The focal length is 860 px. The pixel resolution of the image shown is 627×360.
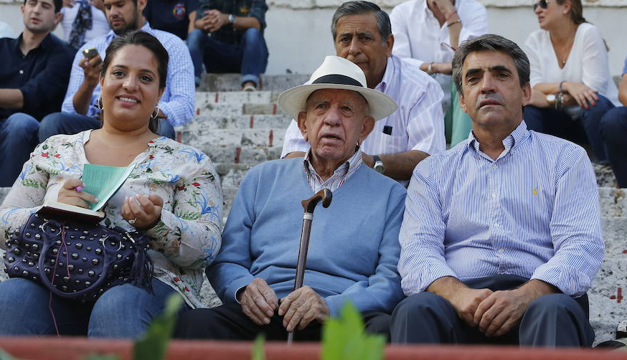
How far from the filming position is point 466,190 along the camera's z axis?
2.63m

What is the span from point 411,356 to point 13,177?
3.49 metres

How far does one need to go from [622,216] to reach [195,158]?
6.30 feet

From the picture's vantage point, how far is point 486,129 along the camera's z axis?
272 cm

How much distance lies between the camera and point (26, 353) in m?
0.80

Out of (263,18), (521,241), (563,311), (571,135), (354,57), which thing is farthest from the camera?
(263,18)

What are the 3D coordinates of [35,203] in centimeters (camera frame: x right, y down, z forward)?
(-83, 7, 258)

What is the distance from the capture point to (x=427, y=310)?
2189mm

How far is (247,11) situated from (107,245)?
3803 mm

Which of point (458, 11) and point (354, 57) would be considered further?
point (458, 11)

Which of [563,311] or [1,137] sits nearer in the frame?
[563,311]

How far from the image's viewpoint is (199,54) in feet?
18.5

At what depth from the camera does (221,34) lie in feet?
19.1

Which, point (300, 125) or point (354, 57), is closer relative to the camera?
point (300, 125)

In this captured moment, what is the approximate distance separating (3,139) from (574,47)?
9.60 ft

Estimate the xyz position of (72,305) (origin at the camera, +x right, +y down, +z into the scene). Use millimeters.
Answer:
(-670, 348, 2388)

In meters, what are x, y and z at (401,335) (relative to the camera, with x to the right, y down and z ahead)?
(0.22, 0.39, 2.18)

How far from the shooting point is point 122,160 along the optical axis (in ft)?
8.74

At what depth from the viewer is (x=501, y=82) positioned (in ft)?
9.05

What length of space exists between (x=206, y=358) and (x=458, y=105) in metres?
3.27

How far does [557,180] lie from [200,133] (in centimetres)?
270

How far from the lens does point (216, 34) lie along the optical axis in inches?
229

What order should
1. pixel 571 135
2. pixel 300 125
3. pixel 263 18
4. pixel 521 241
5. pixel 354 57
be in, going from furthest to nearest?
pixel 263 18 > pixel 571 135 > pixel 354 57 > pixel 300 125 > pixel 521 241
